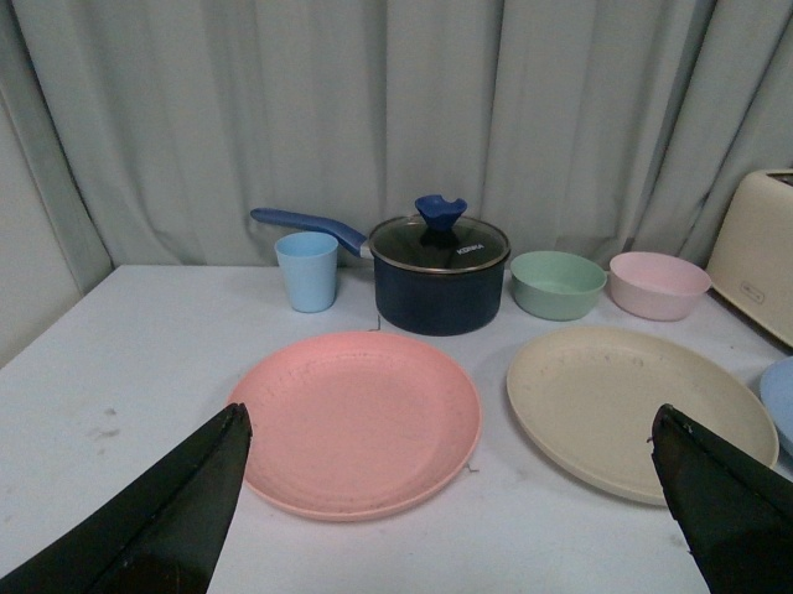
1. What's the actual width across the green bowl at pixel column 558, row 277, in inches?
approximately 4.3 inches
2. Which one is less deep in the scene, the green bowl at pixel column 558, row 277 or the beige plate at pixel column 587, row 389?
the beige plate
